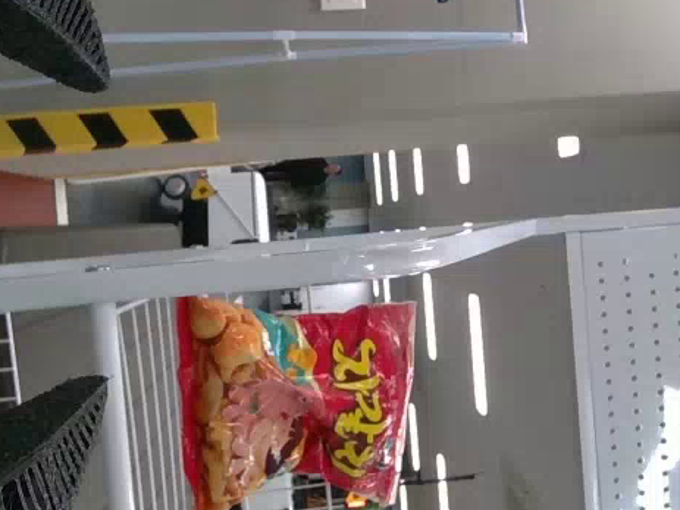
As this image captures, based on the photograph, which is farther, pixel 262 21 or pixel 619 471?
pixel 262 21

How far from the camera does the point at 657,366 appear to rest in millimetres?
554

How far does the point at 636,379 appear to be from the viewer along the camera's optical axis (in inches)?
21.80

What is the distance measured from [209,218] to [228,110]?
2.427 m

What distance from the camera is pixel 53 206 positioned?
235.0 cm

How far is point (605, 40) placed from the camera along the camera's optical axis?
1.545 m

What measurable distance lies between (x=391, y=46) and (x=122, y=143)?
75.7 centimetres

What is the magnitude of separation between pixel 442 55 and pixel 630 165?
164.9 centimetres

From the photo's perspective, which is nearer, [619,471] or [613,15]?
[619,471]

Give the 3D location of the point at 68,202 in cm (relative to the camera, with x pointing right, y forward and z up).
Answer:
(-118.7, 249.7, 23.2)

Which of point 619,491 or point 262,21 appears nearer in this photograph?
point 619,491

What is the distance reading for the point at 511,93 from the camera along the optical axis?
1547 mm

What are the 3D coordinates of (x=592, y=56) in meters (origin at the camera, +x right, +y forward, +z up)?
(0.688, 1.546, 0.540)

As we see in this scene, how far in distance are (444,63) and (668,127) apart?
3.897ft

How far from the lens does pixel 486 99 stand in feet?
5.076

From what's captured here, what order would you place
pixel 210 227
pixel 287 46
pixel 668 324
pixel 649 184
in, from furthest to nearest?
pixel 210 227, pixel 649 184, pixel 287 46, pixel 668 324

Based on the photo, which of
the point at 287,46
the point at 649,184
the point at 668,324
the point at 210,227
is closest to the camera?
the point at 668,324

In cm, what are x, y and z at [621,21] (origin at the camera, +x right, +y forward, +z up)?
(77.0, 154.5, 63.9)

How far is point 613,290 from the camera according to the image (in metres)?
0.548

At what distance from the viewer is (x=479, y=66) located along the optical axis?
1.544 meters

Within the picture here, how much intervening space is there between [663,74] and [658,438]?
52.32 inches

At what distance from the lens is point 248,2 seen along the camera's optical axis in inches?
60.61

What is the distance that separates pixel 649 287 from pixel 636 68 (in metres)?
1.246
